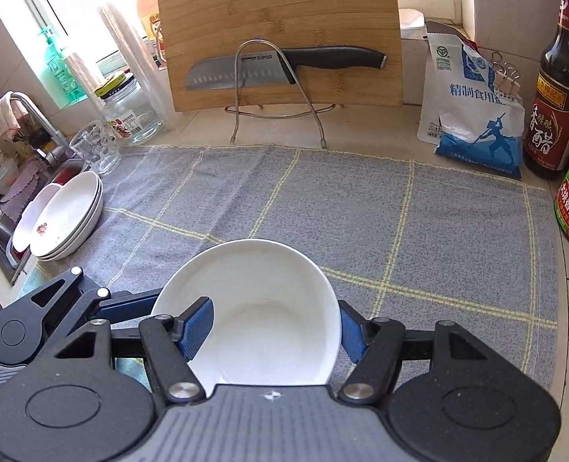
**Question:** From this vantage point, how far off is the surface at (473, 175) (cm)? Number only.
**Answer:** 27.7

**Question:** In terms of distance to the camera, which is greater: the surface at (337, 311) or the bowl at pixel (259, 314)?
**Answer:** bowl at pixel (259, 314)

